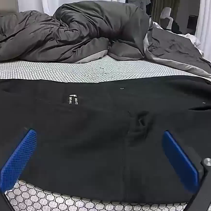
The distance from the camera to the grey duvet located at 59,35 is 65.1cm.
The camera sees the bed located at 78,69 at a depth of 60.1cm.
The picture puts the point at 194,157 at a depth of 7.8cm.
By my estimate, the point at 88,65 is 64.9cm from the camera.
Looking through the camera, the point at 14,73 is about 48.8cm away.
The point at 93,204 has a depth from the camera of 17.6cm.
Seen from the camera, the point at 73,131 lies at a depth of 25.4cm.
